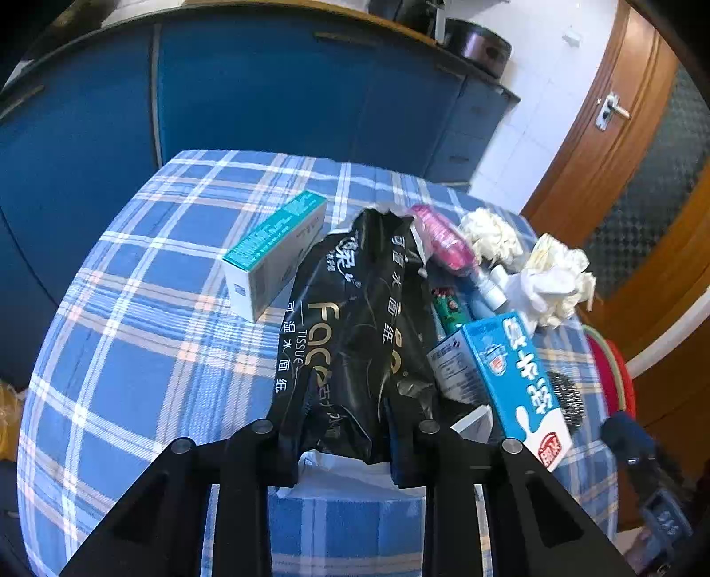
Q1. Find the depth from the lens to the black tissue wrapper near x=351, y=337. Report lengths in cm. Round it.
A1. Around 11 centimeters.

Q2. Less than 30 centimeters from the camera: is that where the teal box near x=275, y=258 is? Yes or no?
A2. yes

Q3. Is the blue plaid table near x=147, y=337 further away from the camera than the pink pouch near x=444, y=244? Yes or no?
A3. no

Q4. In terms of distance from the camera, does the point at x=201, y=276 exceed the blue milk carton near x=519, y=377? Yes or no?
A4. yes

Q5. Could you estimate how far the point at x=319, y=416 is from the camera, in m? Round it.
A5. The camera is 0.09 meters from the point at x=319, y=416.

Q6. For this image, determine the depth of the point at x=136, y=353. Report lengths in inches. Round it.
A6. Maybe 5 inches.

